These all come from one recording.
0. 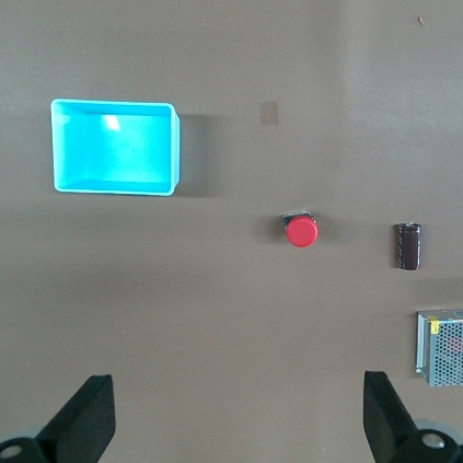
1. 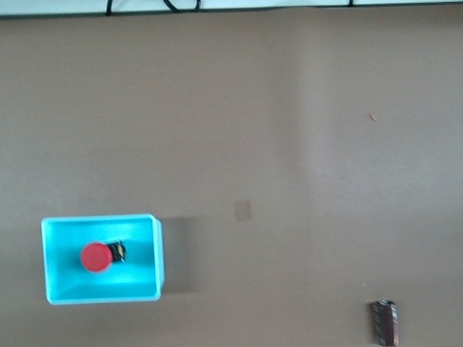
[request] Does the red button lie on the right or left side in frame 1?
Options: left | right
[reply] left
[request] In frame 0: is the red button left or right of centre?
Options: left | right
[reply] right
